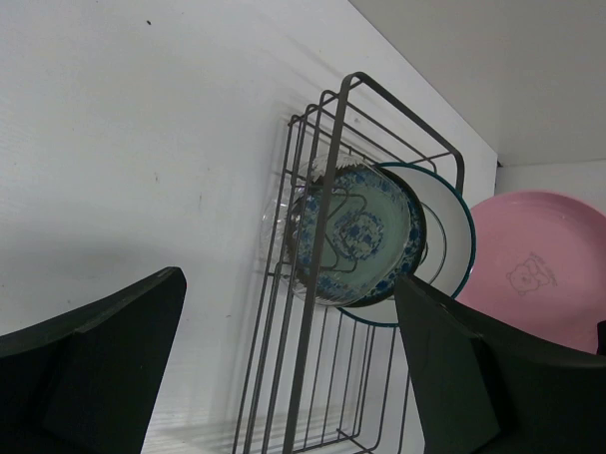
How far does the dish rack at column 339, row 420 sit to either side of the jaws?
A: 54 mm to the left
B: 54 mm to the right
B

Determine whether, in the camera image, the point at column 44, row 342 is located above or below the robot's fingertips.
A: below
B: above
A

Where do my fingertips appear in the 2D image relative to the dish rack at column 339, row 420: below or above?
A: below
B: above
B

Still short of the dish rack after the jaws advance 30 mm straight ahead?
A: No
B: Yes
B

